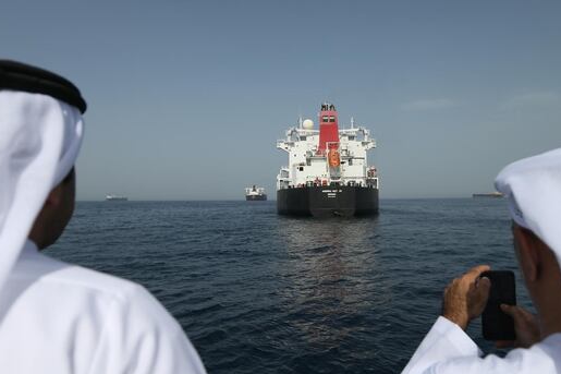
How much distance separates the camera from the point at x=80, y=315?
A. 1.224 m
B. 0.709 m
B
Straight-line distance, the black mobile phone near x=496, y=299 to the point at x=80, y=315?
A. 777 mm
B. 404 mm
A
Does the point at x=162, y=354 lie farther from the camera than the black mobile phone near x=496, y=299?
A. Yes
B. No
B
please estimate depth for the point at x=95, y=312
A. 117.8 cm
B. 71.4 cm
B
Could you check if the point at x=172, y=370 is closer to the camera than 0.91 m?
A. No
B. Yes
B
